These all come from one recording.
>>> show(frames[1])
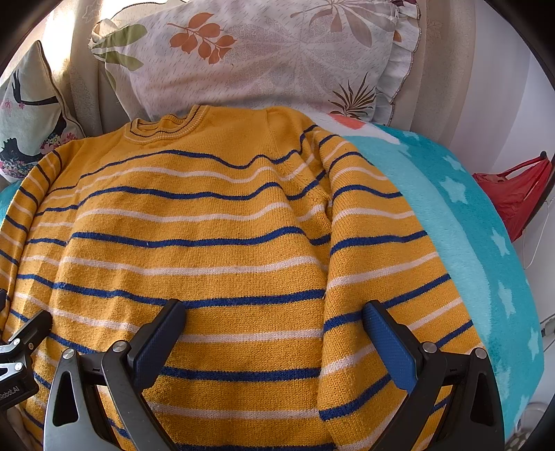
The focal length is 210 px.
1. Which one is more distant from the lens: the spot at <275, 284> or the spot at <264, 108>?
The spot at <264, 108>
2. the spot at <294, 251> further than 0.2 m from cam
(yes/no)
No
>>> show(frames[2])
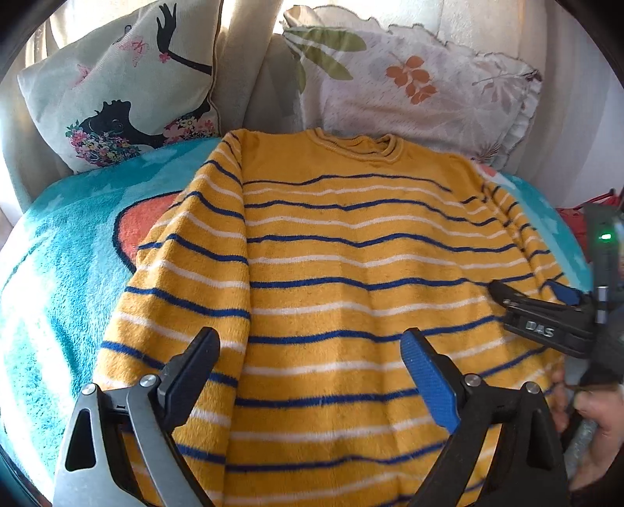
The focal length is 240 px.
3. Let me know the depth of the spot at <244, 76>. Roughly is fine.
0.28 m
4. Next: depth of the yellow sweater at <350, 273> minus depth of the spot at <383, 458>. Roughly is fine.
0.08 m
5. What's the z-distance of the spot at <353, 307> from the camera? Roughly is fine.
0.15 m
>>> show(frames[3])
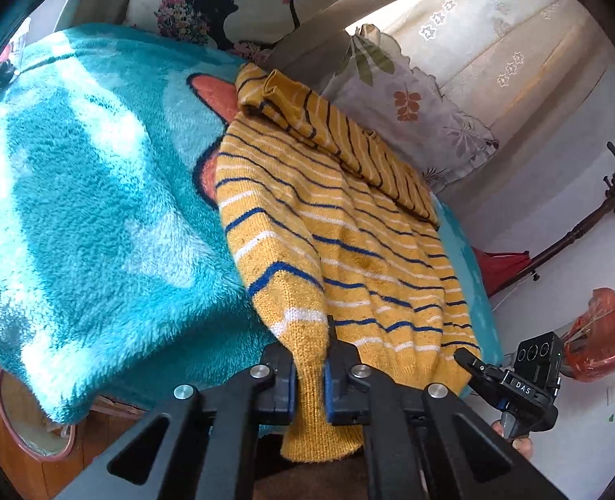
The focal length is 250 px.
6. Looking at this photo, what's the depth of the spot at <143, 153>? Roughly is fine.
0.15 m
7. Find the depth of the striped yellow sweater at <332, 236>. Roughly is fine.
0.22 m
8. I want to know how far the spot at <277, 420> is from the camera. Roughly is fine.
0.06 m
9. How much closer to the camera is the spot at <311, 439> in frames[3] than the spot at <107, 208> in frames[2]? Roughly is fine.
0.14 m
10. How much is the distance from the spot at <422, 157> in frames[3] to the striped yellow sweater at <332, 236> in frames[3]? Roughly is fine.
0.49 m
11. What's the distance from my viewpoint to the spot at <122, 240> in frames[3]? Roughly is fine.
0.11 m
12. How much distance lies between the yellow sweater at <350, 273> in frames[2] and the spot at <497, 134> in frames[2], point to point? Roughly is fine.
0.44 m
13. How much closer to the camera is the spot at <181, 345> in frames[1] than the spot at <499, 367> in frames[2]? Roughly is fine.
0.03 m
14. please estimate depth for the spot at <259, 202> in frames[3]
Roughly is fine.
0.15 m
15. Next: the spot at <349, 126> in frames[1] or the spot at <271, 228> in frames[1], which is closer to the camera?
The spot at <271, 228> in frames[1]
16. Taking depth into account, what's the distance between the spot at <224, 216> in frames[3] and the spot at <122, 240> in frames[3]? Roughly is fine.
0.07 m
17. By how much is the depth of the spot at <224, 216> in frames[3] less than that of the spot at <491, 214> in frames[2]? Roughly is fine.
0.09 m
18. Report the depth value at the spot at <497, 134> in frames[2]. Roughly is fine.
0.31 m
